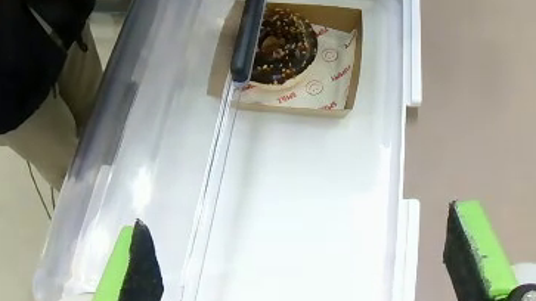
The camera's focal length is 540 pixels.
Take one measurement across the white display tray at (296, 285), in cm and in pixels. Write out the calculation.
Physical size ≈ 30.7 cm
Edges: (72, 168), (402, 187)
Apparent size = √((402 − 72)² + (187 − 168)²) = 331 px
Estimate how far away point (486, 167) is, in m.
0.483
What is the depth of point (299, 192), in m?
0.487
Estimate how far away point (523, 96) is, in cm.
52.2
